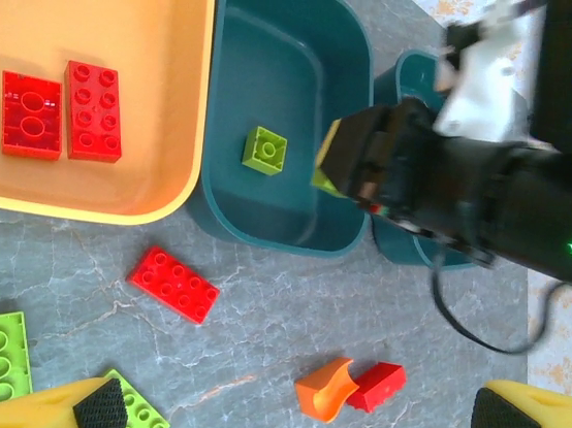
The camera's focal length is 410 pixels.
1. Which is horizontally closer to the right edge of the image, the lime green square brick at 264,152 or the red lego at 168,281?
A) the lime green square brick
B) the red lego
A
2. Suppose another picture is butted against this photo's left edge. Is the light orange tub at 157,41 nearer that shared border than the opposite edge?
A) yes
B) no
A
3. If the photo is revealed on screen with an upward wipe, which of the lime green square brick at 264,152 or the red lego at 168,281 shows up first?
A) the red lego
B) the lime green square brick
A
4. Would sliding the lime green square brick at 264,152 leftward in the image start closing the horizontal gap to the red lego at 168,281?
A) no
B) yes
B
5. If this photo were cropped to just its left half, would most of the light orange tub at 157,41 survive the crop?
A) no
B) yes
B
